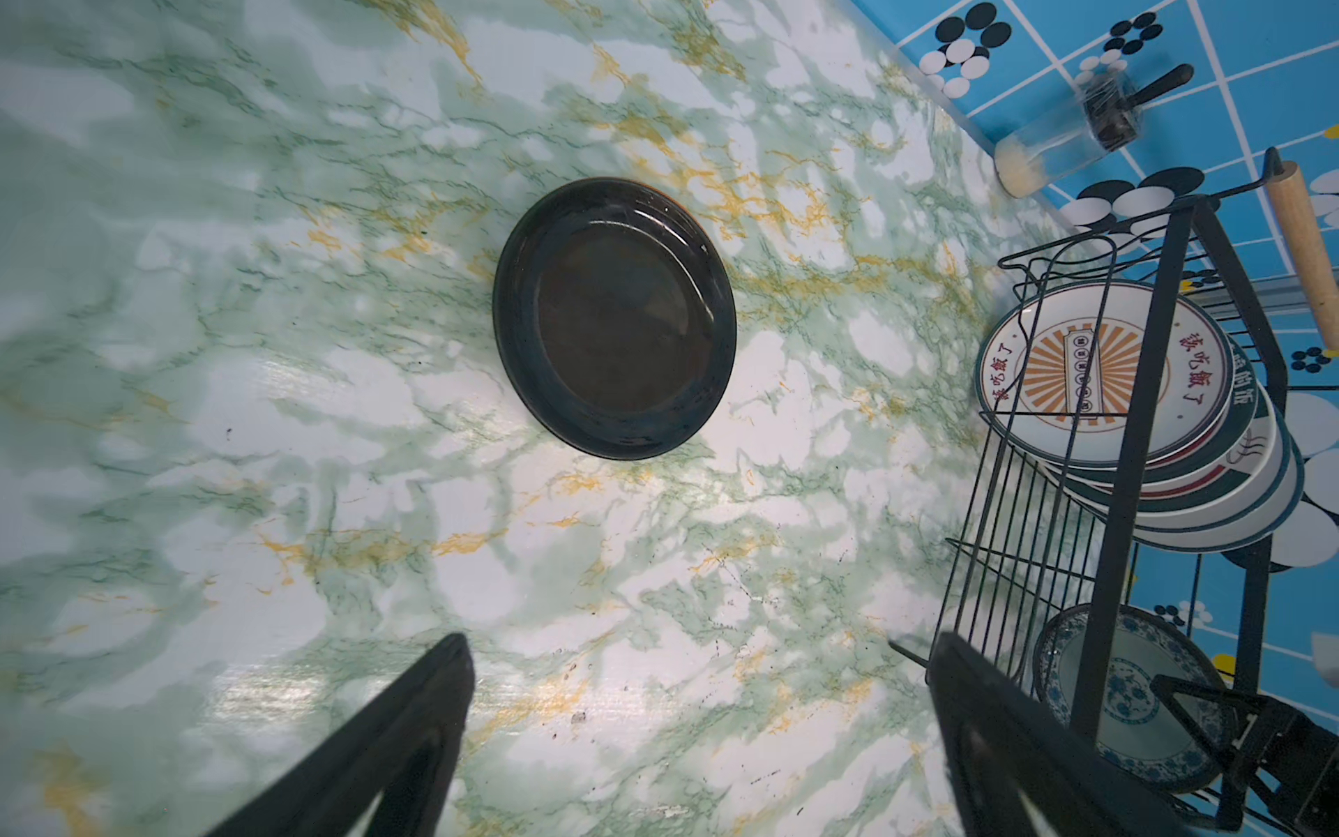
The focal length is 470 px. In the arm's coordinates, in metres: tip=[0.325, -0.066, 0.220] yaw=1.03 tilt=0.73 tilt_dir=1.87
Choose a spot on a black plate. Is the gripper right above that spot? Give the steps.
Black plate: at (611, 289)
Spot straight below the gripper: (511, 503)
Error right in the picture ≈ 0.051 m
Error up in the picture ≈ 0.119 m
Picture right, in the arm's axes = (cos(yaw), sin(yaw)) = (cos(1.03), sin(1.03)) = (0.515, 0.857)
Picture up, in the arm's axes = (-sin(yaw), cos(yaw)) = (-0.857, 0.515)
Move = error right × picture right + error up × picture up = 0.051 × (0.515, 0.857) + 0.119 × (-0.857, 0.515) = (-0.076, 0.105) m
New position = tip + move = (0.325, -0.066) + (-0.076, 0.105) = (0.249, 0.039) m
Distance to move = √((-0.076)² + 0.105²) = 0.130 m
Lined up (within 0.02 m)? 0.130 ≥ 0.02, so no
